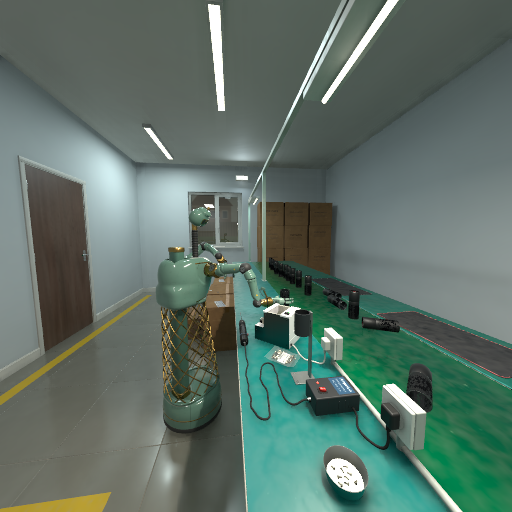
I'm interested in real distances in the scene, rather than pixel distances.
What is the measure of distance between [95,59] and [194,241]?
2.10m

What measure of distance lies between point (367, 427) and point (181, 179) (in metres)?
4.97

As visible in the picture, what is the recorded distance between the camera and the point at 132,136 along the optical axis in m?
3.27

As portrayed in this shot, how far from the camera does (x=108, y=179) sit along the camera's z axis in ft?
11.11

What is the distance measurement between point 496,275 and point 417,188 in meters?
1.28

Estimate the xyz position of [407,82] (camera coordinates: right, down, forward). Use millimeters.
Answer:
(1634, -1872, 2158)

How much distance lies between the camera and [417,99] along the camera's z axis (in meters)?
2.43

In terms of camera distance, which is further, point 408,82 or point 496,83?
point 408,82

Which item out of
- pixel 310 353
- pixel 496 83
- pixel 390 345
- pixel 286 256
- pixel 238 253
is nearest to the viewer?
pixel 310 353

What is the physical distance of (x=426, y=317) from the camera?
121.9 cm

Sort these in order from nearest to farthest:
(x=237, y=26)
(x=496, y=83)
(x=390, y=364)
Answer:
(x=390, y=364), (x=237, y=26), (x=496, y=83)

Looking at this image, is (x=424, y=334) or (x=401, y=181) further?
(x=401, y=181)

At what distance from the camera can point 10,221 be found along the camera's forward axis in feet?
6.12

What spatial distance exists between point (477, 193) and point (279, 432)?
2.72 metres

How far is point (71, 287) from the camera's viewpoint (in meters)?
2.57

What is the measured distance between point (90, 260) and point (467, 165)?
185.32 inches

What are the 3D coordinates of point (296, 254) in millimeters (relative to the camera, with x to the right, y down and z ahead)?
(897, -33, 4428)

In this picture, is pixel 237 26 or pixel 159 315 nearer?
pixel 237 26

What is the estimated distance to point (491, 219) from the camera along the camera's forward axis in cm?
182.5

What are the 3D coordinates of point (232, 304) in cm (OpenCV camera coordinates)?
(-26.3, 54.2, 223.6)

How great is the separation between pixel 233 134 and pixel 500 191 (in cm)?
322.6

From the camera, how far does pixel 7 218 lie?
1.84m

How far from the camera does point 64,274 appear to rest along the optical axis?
2.46m
